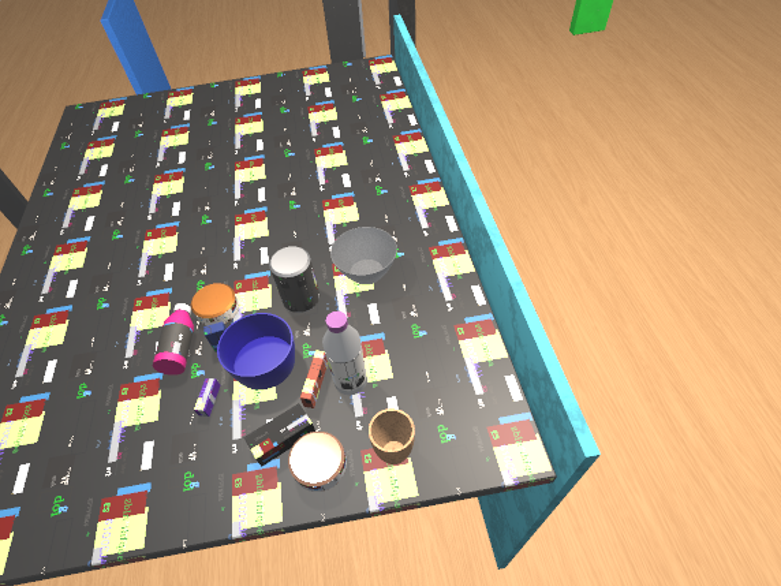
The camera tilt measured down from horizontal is 51°.
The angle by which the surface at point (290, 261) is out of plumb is 90°.
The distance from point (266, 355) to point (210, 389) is 11 cm.
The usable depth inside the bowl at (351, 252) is 6 cm.
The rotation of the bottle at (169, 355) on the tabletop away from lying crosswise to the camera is 87°.
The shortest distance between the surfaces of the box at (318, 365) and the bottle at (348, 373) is 2 cm.
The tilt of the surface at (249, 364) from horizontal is 0°.
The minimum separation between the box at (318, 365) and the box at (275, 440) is 1 cm.
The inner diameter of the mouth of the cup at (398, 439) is 6 cm.
